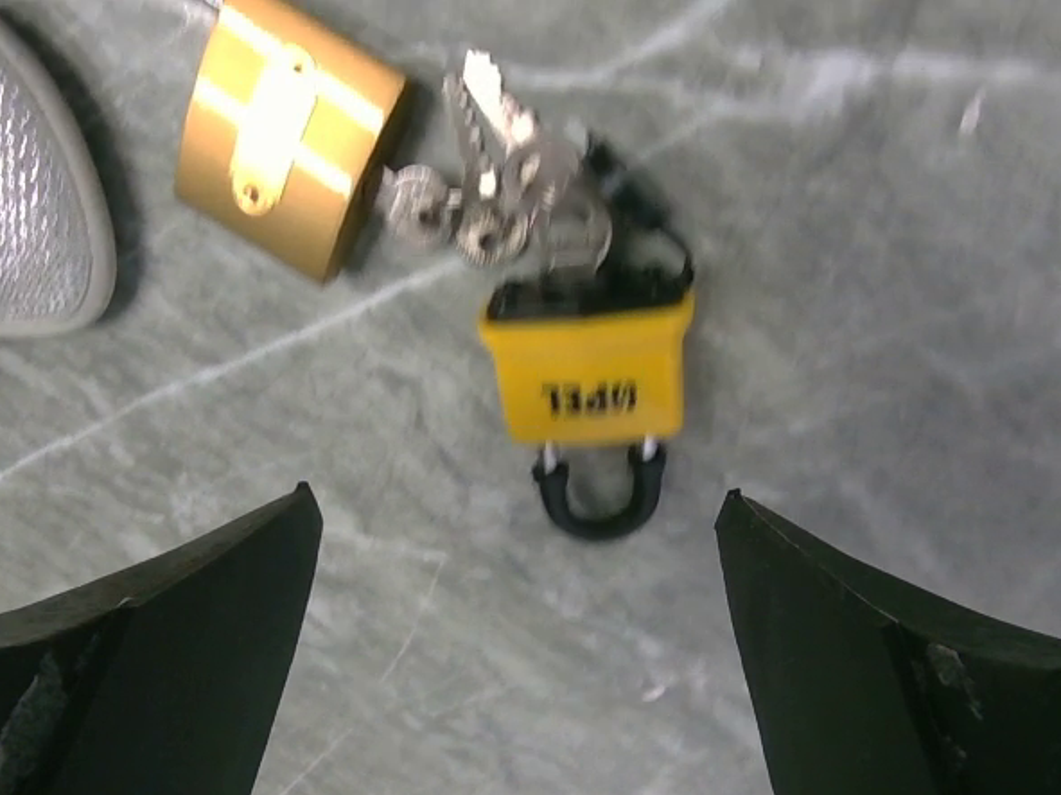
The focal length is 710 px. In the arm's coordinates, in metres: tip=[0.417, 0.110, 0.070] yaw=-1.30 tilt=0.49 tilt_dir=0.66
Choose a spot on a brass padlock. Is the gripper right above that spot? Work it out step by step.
Brass padlock: pixel (293, 124)
Where the gripper would land: (540, 455)
Error right in the picture ≈ -0.061 m
Error up in the picture ≈ 0.075 m
Picture right, in the arm's axes = (cos(yaw), sin(yaw)) = (cos(-1.30), sin(-1.30)) = (0.267, -0.964)
Picture up, in the arm's axes = (-sin(yaw), cos(yaw)) = (0.964, 0.267)
Move = error right × picture right + error up × picture up = -0.061 × (0.267, -0.964) + 0.075 × (0.964, 0.267) = (0.056, 0.079) m
New position = tip + move = (0.417, 0.110) + (0.056, 0.079) = (0.473, 0.189) m
Distance to move = √(0.056² + 0.079²) = 0.097 m
Lined up (within 0.02 m)? 0.097 ≥ 0.02, so no
